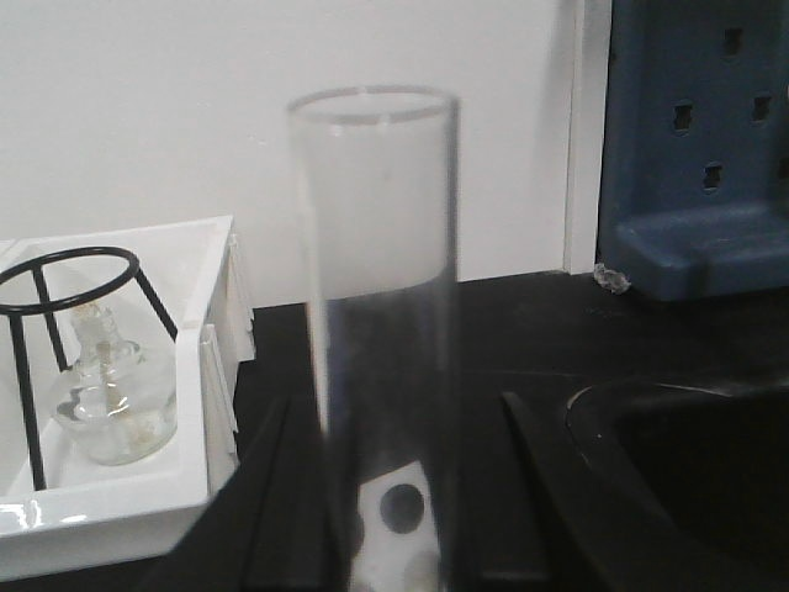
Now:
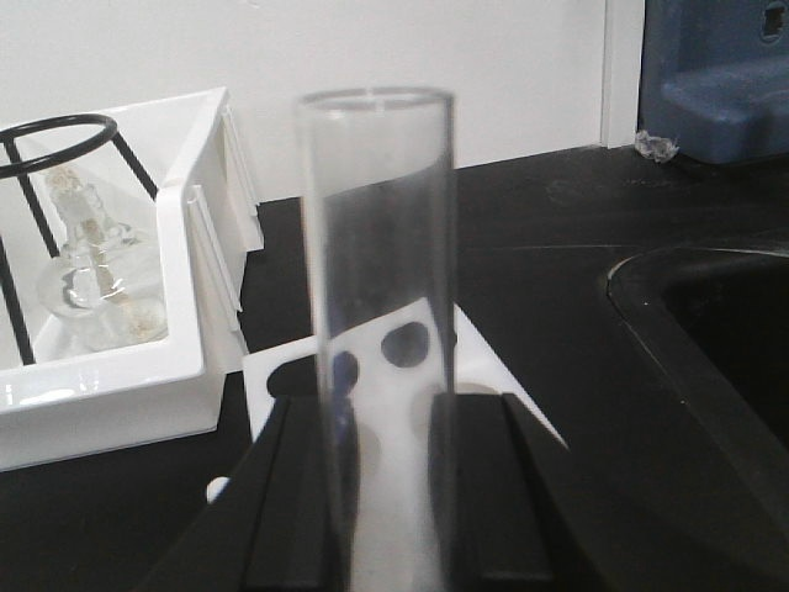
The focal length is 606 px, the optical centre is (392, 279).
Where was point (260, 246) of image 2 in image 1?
[252, 356]
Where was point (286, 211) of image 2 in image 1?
[278, 318]
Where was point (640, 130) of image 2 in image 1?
[598, 261]
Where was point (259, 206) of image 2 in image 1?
[253, 317]
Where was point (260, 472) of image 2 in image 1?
on the gripper
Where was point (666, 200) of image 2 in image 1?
[620, 331]
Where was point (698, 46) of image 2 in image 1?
[648, 195]
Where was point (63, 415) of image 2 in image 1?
[71, 532]
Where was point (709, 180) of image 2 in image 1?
[658, 314]
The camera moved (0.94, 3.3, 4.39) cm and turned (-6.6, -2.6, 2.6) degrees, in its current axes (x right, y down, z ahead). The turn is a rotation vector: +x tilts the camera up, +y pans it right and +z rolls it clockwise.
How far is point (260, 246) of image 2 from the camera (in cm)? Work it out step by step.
Same point in image 1: (252, 356)
Lens distortion: small
With the camera's turn undone = (252, 356) rotated by (6.6, 2.6, -2.6) degrees = (284, 291)
Shift in y = 291 - 246 = 45 px
Pixels from centre = 291 - 279 = 12 px
Depth = (focal length * move down - pixels from centre * move ahead) / shift = (606 * 3.3 - 12 * 4.39) / 45 = (1999.8 - 52.68) / 45 = 1947.12 / 45 = 43.3 cm
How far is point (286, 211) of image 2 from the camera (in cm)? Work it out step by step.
Same point in image 1: (278, 318)
Lens distortion: small
With the camera's turn undone = (278, 318) rotated by (6.6, 2.6, -2.6) degrees = (307, 253)
Shift in y = 253 - 211 = 42 px
Pixels from centre = 253 - 279 = -26 px
Depth = (focal length * move down - pixels from centre * move ahead) / shift = (606 * 3.3 - (-26) * 4.39) / 42 = (1999.8 - (-114.14)) / 42 = 2113.94 / 42 = 50.3 cm
